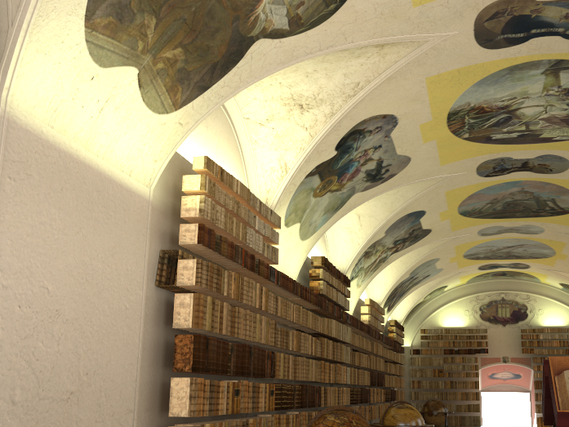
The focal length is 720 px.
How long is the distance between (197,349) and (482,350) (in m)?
29.0

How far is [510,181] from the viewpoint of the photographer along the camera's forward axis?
20260 mm

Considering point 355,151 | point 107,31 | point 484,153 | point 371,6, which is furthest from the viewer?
point 484,153

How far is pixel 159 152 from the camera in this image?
965cm

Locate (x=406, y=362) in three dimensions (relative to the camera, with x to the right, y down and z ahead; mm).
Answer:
(6371, 7786, 37519)

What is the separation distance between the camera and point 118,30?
785cm

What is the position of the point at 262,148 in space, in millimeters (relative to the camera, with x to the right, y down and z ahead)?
(-410, -1234, 13759)

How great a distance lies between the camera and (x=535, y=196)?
2163cm

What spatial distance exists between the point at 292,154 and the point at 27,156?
710 cm

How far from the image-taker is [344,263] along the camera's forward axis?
843 inches

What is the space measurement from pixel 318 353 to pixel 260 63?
8392 millimetres

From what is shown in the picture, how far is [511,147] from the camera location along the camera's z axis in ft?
57.3

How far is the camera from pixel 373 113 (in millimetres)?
13788

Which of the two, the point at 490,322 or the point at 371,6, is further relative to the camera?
the point at 490,322

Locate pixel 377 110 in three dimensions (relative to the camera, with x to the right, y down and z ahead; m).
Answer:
(1.78, -1.96, 13.73)

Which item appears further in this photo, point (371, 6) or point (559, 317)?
point (559, 317)

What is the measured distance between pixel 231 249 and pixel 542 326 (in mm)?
29187

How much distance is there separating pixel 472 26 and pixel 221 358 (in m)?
6.56

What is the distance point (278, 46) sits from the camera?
1022 cm

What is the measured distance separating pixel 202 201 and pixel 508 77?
273 inches

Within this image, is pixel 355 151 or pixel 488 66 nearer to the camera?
pixel 488 66

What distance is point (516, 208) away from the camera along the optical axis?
23200 millimetres

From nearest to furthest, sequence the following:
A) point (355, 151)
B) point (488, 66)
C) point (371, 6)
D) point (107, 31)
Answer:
point (107, 31), point (371, 6), point (488, 66), point (355, 151)
